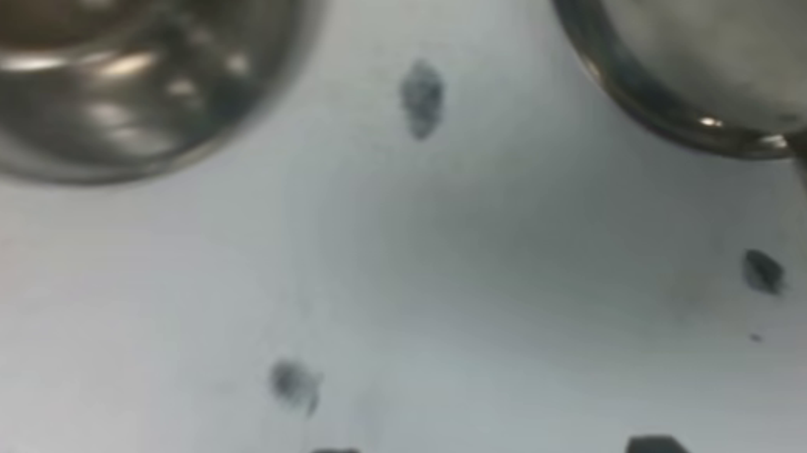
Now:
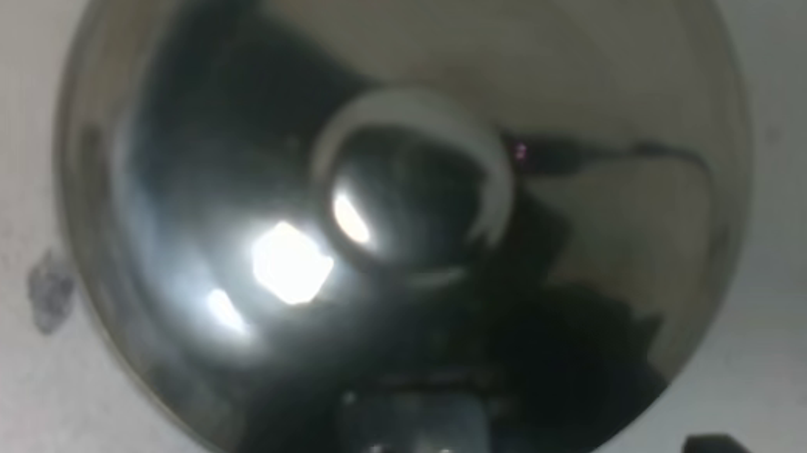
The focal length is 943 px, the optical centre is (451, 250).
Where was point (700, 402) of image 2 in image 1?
out of view
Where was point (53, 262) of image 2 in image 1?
[421, 77]
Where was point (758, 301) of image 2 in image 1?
out of view
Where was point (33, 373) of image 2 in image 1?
[409, 180]
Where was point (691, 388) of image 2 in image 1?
out of view
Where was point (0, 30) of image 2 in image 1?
out of view
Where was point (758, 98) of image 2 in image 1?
out of view
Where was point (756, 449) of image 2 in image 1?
out of view
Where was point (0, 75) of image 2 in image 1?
out of view
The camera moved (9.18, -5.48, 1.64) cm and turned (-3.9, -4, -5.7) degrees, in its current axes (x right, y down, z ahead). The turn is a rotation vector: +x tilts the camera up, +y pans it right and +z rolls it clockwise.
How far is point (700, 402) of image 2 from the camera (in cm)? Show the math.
In image 1: out of view, so can't triangulate
Depth ~ 19.6 cm
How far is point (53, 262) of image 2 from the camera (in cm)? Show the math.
In image 1: (421, 77)
Lens distortion: small
With the camera's turn undone = (421, 77) rotated by (3.9, 4, 5.7) degrees = (508, 11)
Shift in x = 508 - 53 = 455 px
Pixels from centre = 508 - 451 = 57 px
Depth = (focal length * move right - pixels from centre * move ahead) / shift = (943 * 9.18 - 57 * 1.64) / 455 = (8656.74 - 93.48) / 455 = 8563.26 / 455 = 18.8 cm
